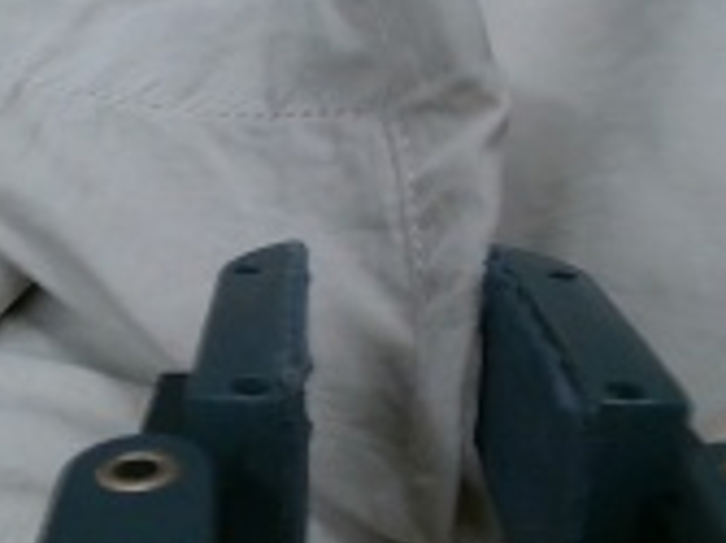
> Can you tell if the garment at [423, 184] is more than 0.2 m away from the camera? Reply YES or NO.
NO
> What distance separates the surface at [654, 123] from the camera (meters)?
about 0.117 m
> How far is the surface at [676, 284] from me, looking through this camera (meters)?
about 0.116 m
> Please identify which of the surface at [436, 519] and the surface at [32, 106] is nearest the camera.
the surface at [436, 519]
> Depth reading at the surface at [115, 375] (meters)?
about 0.130 m
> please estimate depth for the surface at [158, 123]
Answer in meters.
about 0.129 m
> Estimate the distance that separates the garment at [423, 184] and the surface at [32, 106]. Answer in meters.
about 0.063 m
